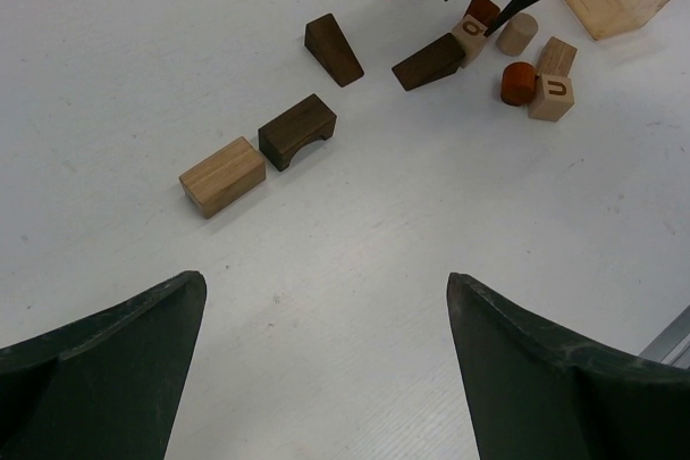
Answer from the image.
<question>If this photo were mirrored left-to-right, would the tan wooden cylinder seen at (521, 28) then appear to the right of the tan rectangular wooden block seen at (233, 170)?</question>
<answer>no</answer>
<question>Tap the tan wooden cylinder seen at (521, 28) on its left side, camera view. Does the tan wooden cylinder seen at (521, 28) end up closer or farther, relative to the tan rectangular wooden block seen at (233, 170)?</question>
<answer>farther</answer>
